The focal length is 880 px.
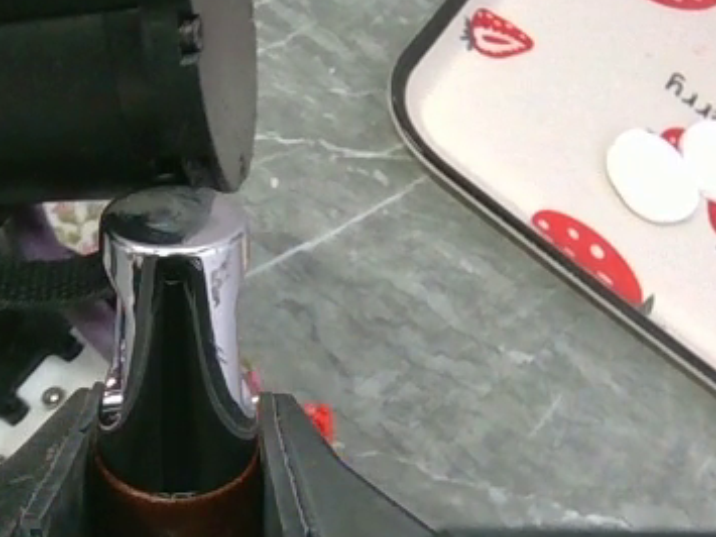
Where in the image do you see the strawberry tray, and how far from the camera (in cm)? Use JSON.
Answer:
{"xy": [563, 45], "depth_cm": 50.7}

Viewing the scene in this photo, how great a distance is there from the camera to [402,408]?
383 mm

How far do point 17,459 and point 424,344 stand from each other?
30.4 centimetres

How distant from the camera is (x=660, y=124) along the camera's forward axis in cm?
50.8

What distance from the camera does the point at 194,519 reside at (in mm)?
112

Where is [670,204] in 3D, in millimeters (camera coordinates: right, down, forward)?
(159, -32, 483)

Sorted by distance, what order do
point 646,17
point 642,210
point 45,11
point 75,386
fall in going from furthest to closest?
1. point 646,17
2. point 642,210
3. point 75,386
4. point 45,11

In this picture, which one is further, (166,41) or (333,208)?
(333,208)

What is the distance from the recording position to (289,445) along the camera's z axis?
113 millimetres

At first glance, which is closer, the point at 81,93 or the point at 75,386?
the point at 81,93

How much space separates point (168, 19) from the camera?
11.7 cm

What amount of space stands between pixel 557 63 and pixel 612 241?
0.106 meters

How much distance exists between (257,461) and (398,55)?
0.376 meters

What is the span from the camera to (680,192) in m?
0.489

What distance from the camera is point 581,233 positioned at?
0.456 m

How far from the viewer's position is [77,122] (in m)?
0.126

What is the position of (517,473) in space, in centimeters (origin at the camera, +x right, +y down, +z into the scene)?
(6.8, 8.9, 39.1)

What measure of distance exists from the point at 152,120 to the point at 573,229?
356mm
